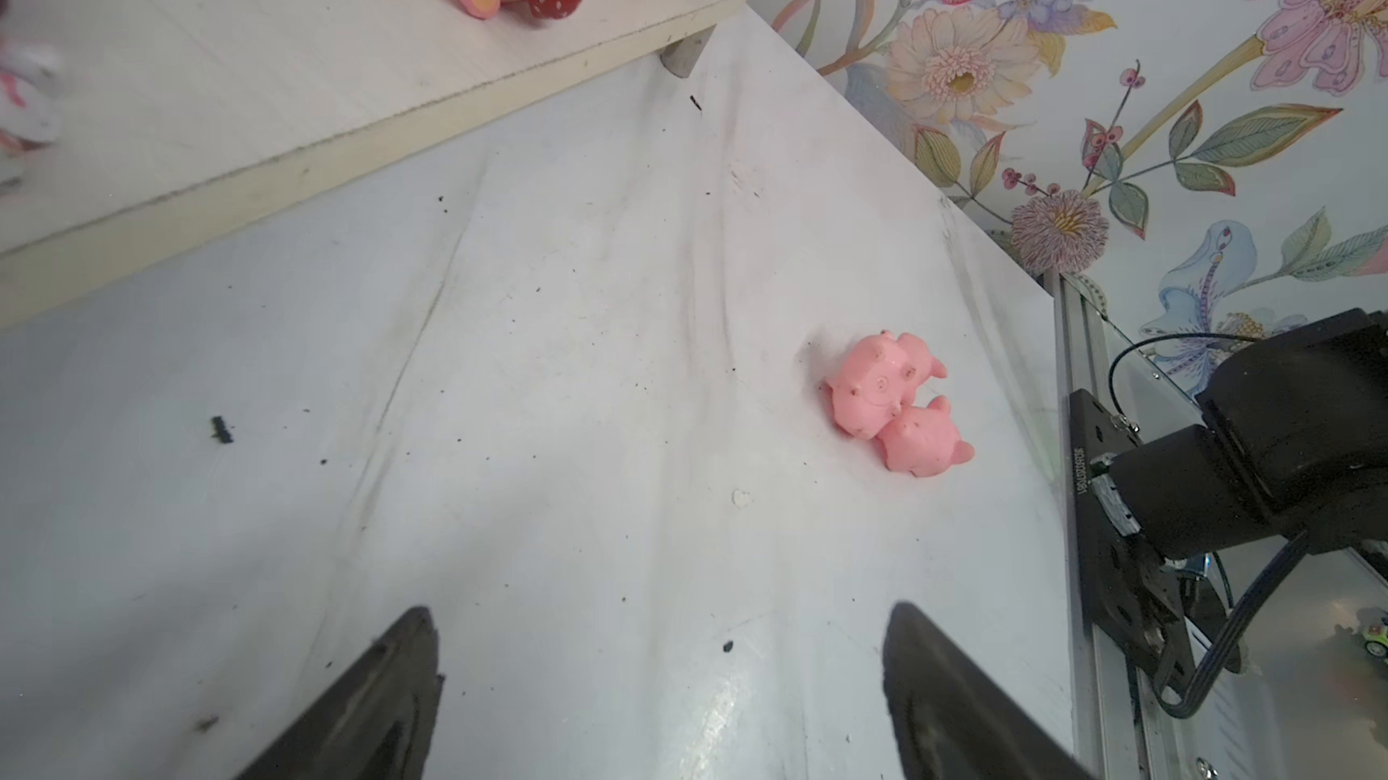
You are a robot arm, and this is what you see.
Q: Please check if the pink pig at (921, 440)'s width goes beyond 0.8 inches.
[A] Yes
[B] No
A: [A]
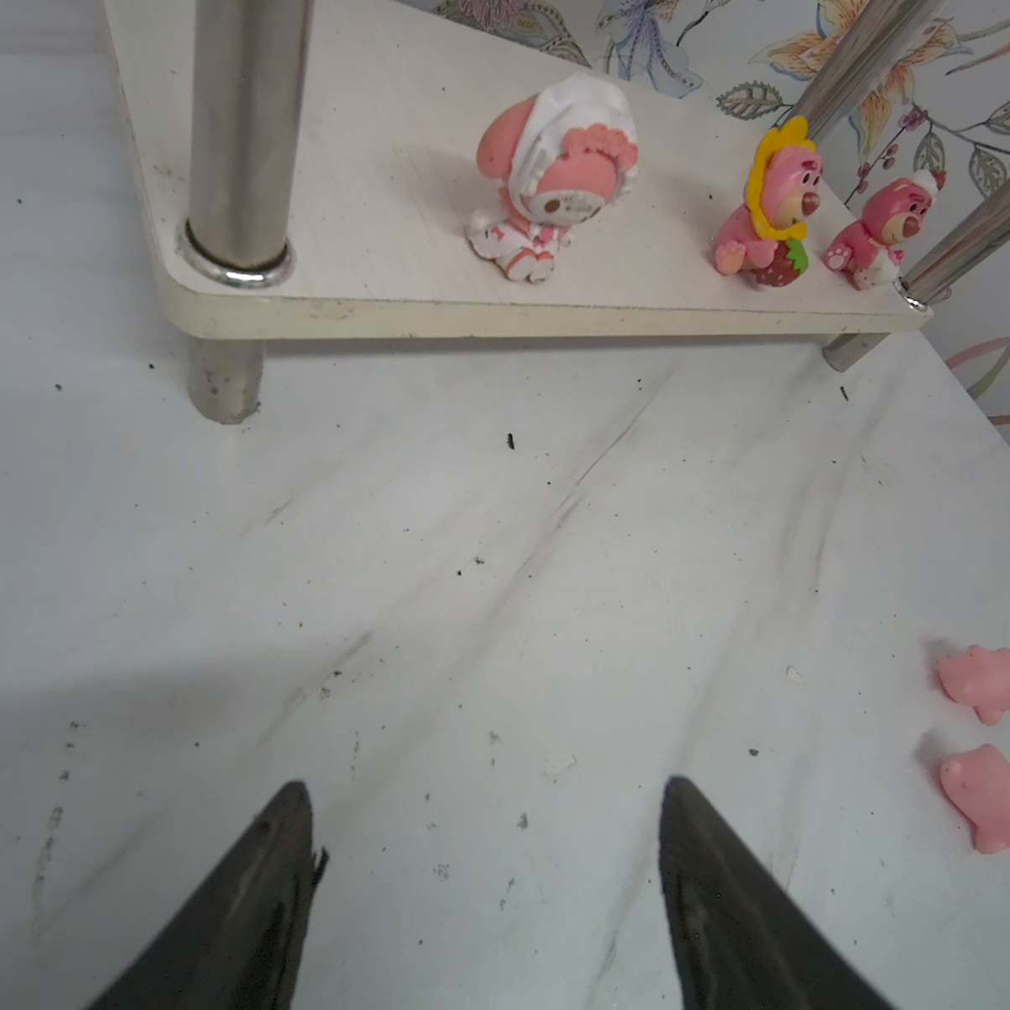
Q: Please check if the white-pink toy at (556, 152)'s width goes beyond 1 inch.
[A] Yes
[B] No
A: [A]
